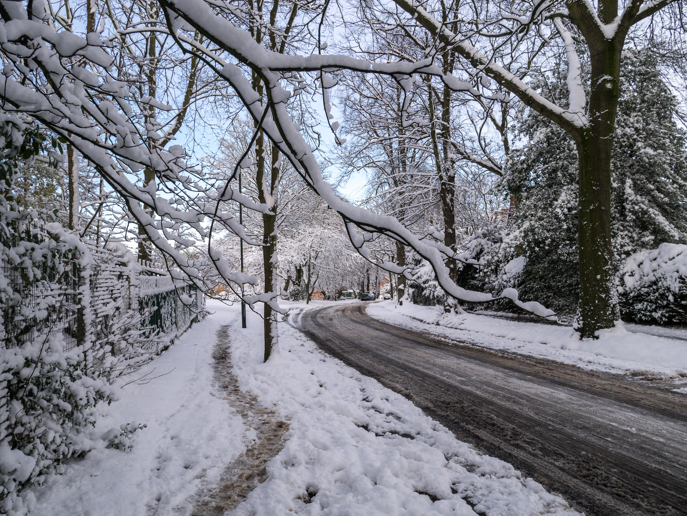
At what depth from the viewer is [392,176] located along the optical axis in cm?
1454

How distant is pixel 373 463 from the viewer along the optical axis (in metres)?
3.14

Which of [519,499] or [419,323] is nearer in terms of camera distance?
[519,499]

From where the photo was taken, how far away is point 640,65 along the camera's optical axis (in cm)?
1030

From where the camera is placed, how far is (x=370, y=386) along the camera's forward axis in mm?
5492

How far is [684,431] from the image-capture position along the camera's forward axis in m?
3.74

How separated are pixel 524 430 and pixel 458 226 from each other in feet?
47.0

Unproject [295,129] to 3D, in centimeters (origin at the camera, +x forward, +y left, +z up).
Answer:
(162, 22, 58)

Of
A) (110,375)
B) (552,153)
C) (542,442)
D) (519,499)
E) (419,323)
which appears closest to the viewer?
(519,499)

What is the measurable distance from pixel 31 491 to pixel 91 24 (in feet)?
26.8

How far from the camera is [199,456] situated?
11.0 feet

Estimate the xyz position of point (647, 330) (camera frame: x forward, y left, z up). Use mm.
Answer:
(8609, -7338, -1749)

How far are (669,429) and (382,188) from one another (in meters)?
14.8

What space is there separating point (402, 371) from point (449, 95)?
335 inches

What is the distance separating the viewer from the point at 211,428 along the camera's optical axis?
398cm

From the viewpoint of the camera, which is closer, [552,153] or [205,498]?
[205,498]

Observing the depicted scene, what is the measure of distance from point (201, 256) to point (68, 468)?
1146 centimetres

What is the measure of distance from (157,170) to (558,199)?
11851 millimetres

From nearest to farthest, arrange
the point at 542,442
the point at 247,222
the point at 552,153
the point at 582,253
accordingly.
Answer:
the point at 542,442 → the point at 582,253 → the point at 552,153 → the point at 247,222

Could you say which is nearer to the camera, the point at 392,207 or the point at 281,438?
the point at 281,438

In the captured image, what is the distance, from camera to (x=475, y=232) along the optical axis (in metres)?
16.8

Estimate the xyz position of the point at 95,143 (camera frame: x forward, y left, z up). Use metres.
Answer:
(1.98, 1.37, 0.63)

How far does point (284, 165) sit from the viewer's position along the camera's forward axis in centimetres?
1812
